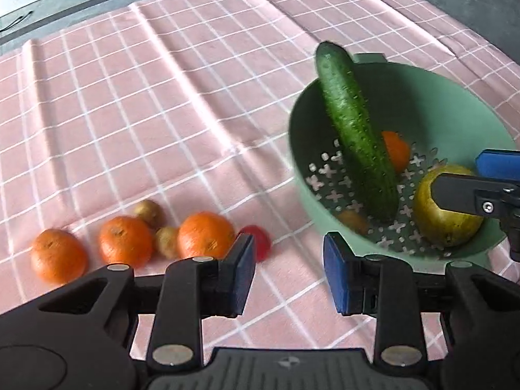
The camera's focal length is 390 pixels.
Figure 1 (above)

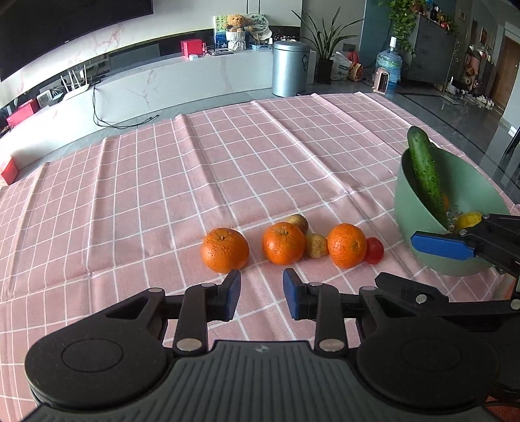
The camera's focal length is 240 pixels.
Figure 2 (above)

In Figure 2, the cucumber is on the right.
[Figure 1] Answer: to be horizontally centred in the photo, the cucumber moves left.
